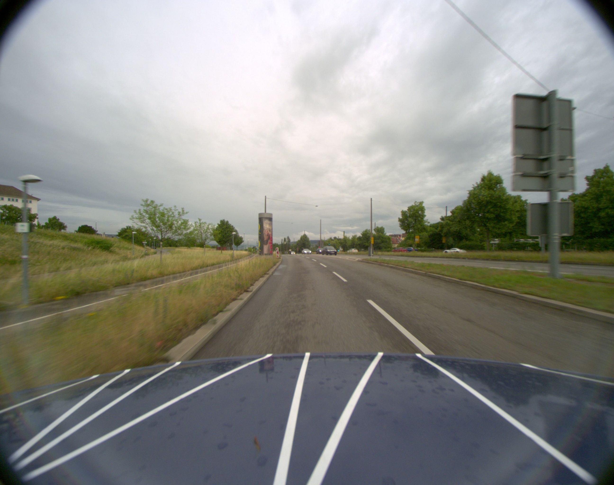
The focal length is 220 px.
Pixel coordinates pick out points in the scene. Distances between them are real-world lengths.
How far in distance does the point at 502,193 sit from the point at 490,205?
159 centimetres

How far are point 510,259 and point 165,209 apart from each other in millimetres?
31011

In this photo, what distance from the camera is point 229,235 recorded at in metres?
41.8

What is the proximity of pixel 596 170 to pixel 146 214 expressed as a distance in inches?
2283

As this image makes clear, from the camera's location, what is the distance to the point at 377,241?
76.1 meters

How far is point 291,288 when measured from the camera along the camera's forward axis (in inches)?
327

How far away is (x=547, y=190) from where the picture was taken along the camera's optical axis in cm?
642

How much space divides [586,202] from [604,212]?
2.35 m

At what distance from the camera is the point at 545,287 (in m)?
5.80

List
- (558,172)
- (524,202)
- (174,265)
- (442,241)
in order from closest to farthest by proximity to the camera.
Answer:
(558,172) < (174,265) < (524,202) < (442,241)

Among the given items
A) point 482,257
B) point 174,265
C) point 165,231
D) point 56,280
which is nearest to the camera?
point 56,280

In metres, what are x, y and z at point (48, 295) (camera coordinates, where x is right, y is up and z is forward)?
(-9.01, -1.77, 7.50)

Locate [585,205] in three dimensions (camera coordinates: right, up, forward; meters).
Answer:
(39.66, 5.62, 30.80)

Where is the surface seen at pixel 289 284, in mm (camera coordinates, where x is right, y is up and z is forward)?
(-777, -1667, 9159)

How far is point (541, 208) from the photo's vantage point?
6482 mm

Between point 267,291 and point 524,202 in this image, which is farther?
point 524,202

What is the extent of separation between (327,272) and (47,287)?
38.0 ft

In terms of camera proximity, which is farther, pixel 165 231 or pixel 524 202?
pixel 524 202

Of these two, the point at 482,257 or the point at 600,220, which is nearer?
the point at 482,257

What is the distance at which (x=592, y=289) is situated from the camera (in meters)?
5.32

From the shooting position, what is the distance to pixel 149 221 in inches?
621

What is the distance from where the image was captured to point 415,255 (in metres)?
32.2

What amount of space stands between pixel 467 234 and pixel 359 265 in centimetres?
4473
